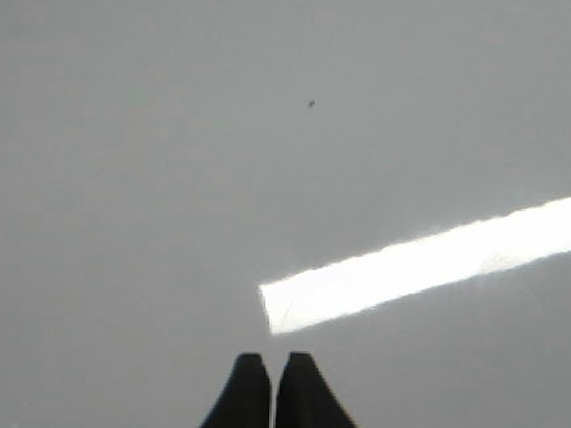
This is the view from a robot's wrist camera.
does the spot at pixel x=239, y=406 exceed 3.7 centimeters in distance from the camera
yes

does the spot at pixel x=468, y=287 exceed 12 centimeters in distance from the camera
yes

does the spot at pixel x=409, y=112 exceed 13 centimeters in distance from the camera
yes

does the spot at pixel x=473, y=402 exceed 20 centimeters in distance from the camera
yes

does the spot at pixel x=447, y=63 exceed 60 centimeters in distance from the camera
no

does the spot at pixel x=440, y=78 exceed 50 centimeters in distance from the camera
no

